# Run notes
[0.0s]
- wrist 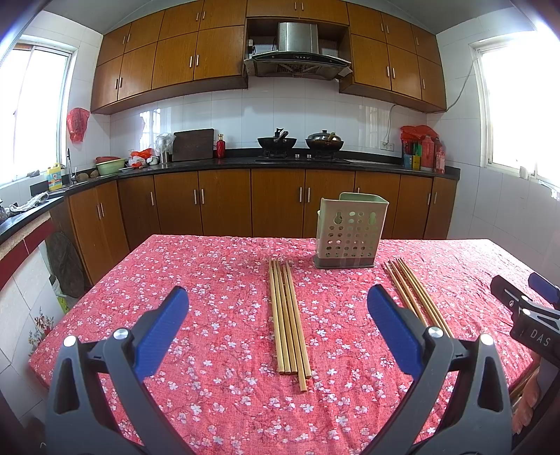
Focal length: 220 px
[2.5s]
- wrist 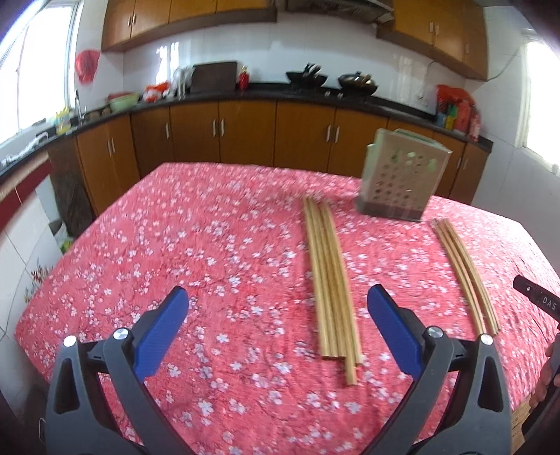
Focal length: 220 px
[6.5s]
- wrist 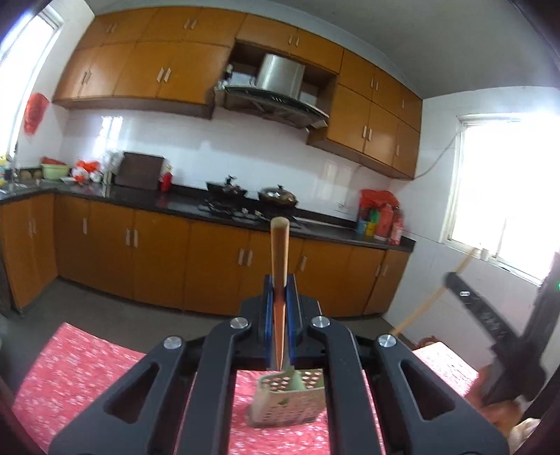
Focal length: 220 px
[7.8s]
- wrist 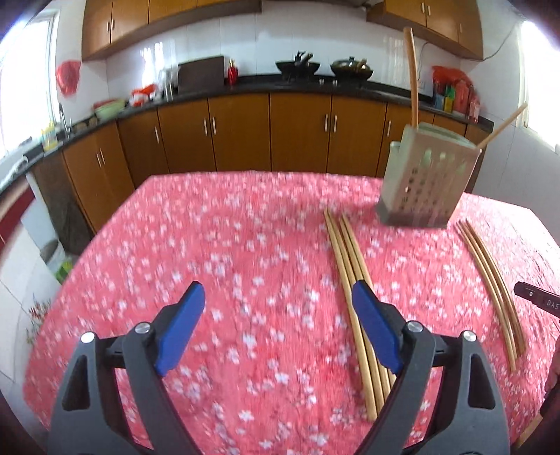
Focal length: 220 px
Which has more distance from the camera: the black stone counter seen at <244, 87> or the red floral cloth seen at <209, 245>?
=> the black stone counter
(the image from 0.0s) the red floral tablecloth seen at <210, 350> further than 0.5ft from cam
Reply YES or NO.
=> YES
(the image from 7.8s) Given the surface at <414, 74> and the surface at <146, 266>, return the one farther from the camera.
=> the surface at <146, 266>
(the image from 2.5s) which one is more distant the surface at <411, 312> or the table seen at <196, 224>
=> the table seen at <196, 224>
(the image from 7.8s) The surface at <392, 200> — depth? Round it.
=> 1ft
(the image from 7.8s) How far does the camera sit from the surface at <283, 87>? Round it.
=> 4ft
